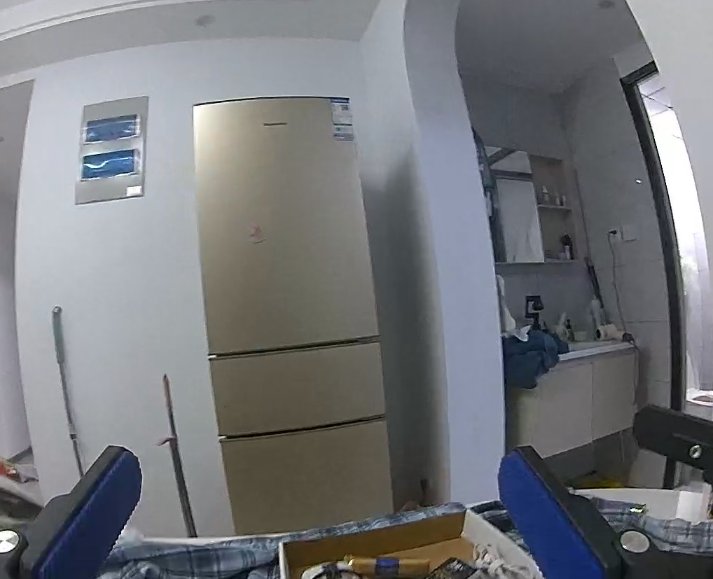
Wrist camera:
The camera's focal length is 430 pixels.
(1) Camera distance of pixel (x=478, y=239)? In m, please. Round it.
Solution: Maybe 1.5 m.
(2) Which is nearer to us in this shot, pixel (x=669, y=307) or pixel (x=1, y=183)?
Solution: That would be pixel (x=669, y=307).
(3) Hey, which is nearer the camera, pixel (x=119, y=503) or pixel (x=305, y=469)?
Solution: Closer: pixel (x=119, y=503)
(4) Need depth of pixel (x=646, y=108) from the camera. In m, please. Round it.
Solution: Estimated at 1.7 m.
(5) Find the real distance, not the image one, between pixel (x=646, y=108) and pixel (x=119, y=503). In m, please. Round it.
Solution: They're about 2.5 m apart.
